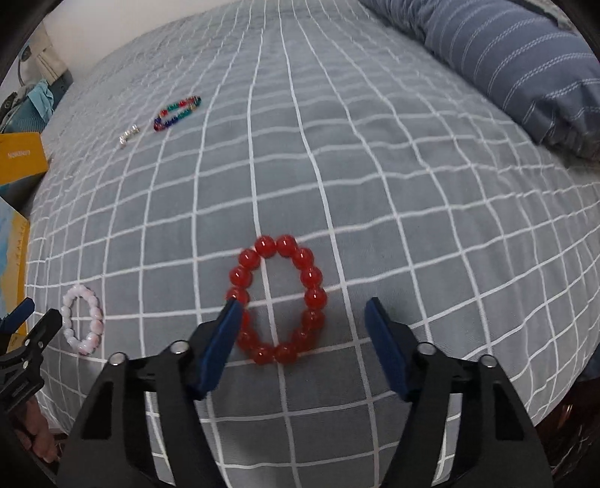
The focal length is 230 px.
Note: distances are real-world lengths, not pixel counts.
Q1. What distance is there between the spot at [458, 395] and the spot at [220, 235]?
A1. Roughly 19.9 cm.

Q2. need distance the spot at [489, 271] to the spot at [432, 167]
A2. Roughly 10.0 cm.

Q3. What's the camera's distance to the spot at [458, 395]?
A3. Roughly 10.3 cm.

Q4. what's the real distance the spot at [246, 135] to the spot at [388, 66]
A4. Roughly 26.2 cm.

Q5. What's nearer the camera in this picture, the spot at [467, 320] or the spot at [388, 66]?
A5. The spot at [467, 320].

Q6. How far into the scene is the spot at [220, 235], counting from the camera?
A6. Roughly 15.6 cm.

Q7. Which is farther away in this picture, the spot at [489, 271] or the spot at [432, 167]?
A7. The spot at [432, 167].

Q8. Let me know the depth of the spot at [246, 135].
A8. Roughly 19.4 cm.

